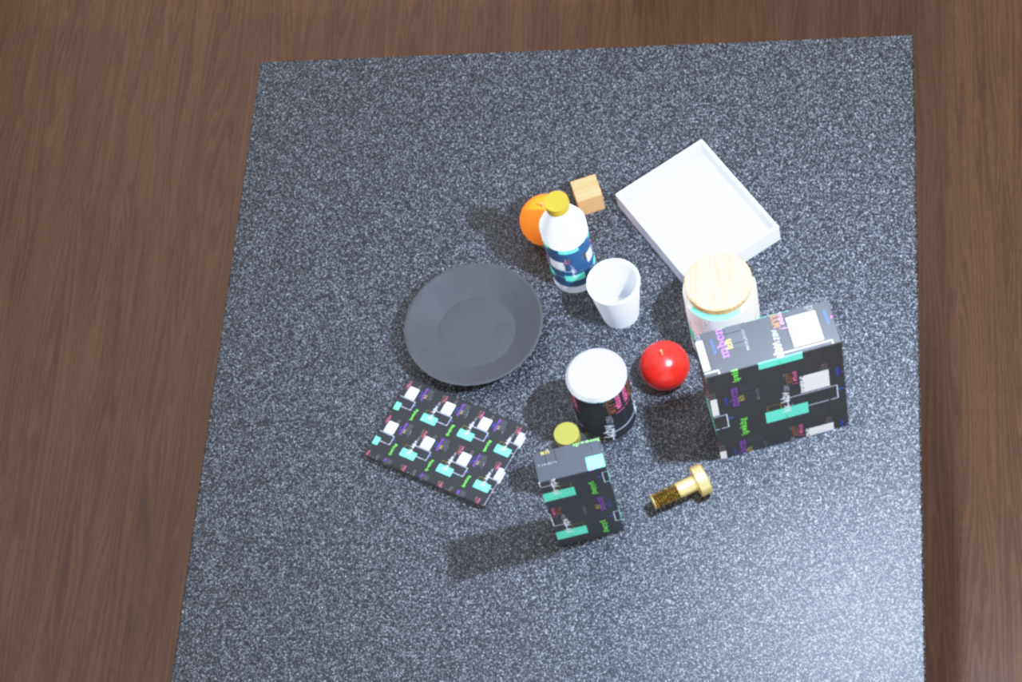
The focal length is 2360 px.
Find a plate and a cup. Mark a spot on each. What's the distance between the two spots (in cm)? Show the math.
Plate: pixel (473, 324), depth: about 300.0 cm
Cup: pixel (615, 291), depth: about 297.6 cm
Difference across the image: about 18.4 cm
Depth difference = 300.0 - 297.6 = 2.4 cm
Distance = sqrt(difference across the image^2 + depth difference^2) = sqrt(18.4^2 + 2.4^2) = 18.6 cm
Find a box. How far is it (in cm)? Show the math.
Position in the image: (578, 491)
Edge pixels: (544, 500), (612, 483)
Size in pixels = sqrt((612 - 544)^2 + (500 - 483)^2) = 70 px
Real size: about 8.0 cm
Depth = focal length * real size / size in pixels = 2360 * 8.0 / 70 = 269.7 cm
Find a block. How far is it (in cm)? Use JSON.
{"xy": [588, 194], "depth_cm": 303.3}
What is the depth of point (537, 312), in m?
2.971
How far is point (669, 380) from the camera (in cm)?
287.4
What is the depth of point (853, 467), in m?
2.822
